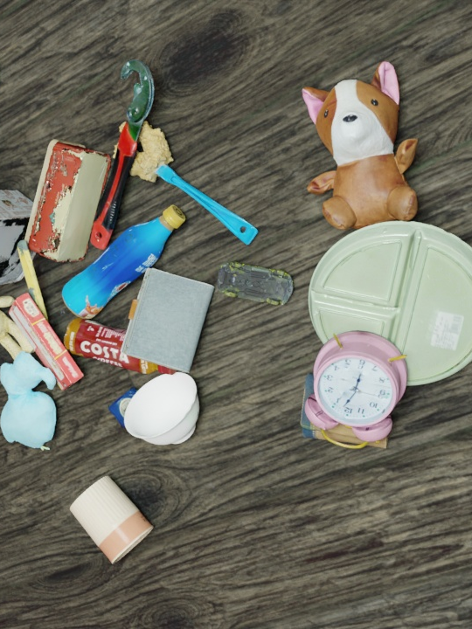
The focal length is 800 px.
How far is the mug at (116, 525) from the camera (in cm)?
123.0
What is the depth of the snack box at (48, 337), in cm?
122.8
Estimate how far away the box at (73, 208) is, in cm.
117.9
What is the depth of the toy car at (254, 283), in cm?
110.8
